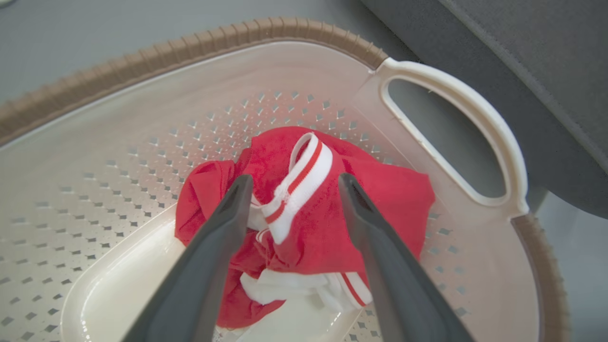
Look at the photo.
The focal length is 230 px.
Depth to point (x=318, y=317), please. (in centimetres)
Close to 20.7 cm.
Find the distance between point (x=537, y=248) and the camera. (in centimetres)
Estimated at 11.5 cm.
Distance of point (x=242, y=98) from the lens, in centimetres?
16.2 cm or so.
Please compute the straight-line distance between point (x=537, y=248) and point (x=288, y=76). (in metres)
Looks like 0.173 m.
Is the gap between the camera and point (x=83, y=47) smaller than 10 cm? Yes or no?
no
